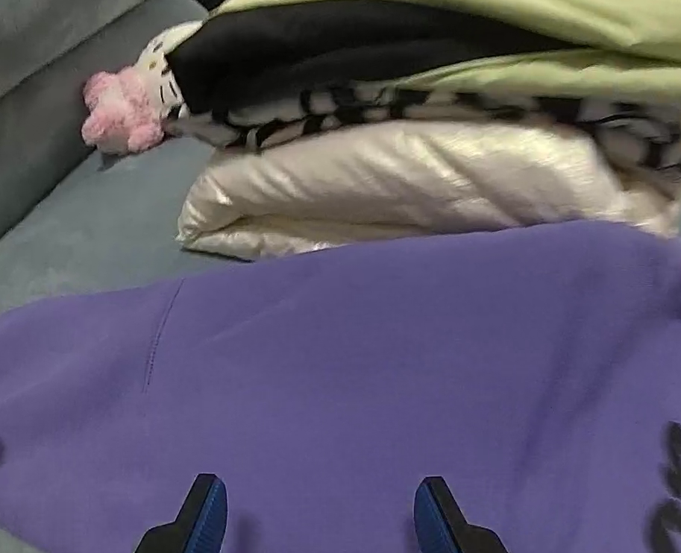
Input: how far away is the spot at <644, 326> from the camera in this shot
(in inches) Format: JSON
Output: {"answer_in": 6.6}
Input: At which pixel can you see a purple sweatshirt, and how far away, in inches? Format: JSON
Output: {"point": [411, 372], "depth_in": 6.4}
Input: how far away is the spot at <400, 425> from the spot at <137, 466>
(in inches) Format: JSON
Output: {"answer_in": 3.9}
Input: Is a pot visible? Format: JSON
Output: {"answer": false}
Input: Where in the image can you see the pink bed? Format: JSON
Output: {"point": null}
